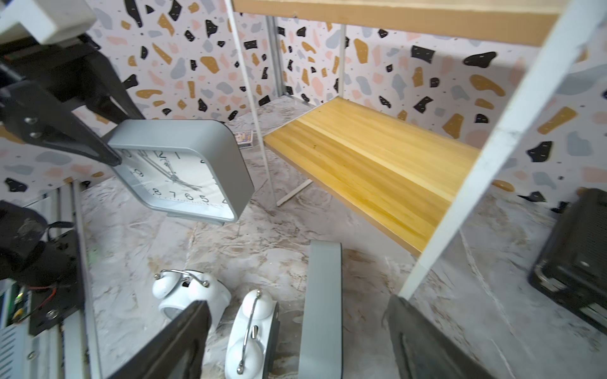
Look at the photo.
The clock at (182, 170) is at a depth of 218 millimetres.
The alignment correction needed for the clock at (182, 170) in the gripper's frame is 122 millimetres to the left and 6 millimetres up.
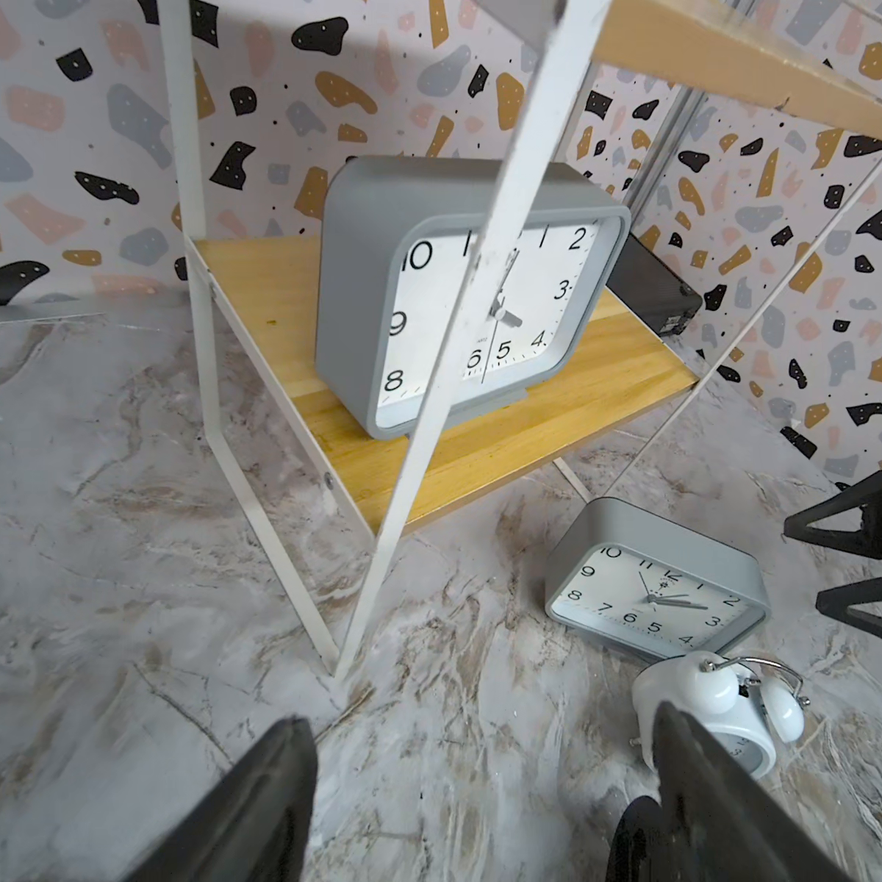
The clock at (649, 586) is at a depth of 359 millimetres.
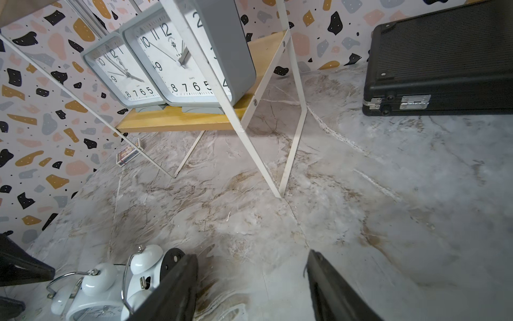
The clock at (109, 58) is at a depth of 266 millimetres.
